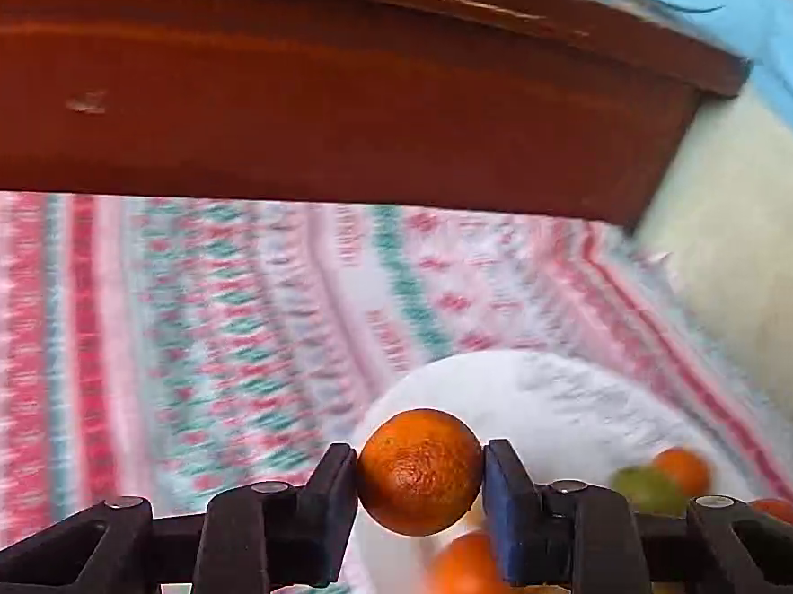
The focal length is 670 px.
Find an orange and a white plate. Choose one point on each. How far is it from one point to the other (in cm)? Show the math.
Orange: pixel (421, 469), depth ≈ 13.6 cm
White plate: pixel (576, 421), depth ≈ 31.0 cm
Difference across the image ≈ 7.5 cm
Depth difference = 31.0 − 13.6 = 17.4 cm
Distance = √(difference across the image² + depth difference²) = √(7.5² + 17.4²) = 18.9 cm
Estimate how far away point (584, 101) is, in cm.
39.1
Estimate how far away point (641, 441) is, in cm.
31.1
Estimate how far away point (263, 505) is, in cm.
10.0
